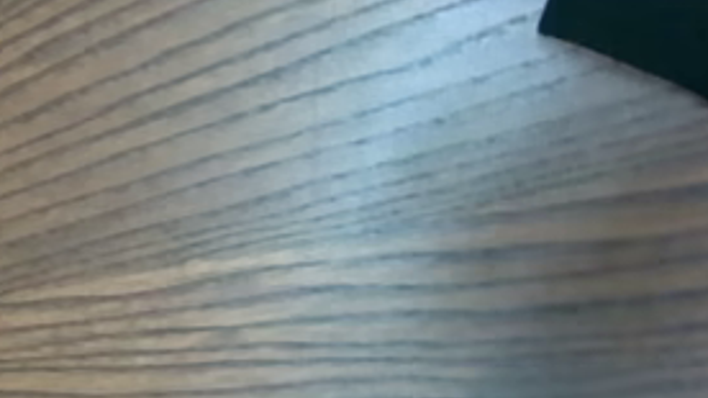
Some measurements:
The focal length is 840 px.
Q: Range to the point at (568, 260)? Roughly is fine.
A: ~258 millimetres
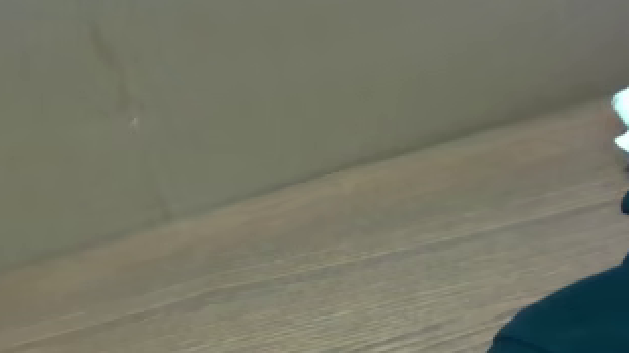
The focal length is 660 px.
Q: Range to the point at (325, 155)? Roughly is fine.
A: ~634 millimetres
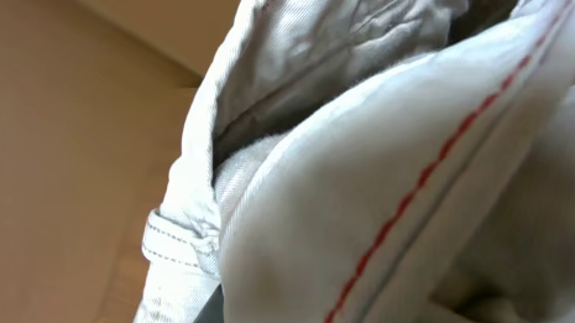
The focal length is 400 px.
Q: Range to the point at (135, 232)? Roughly is fine.
A: ~601 millimetres
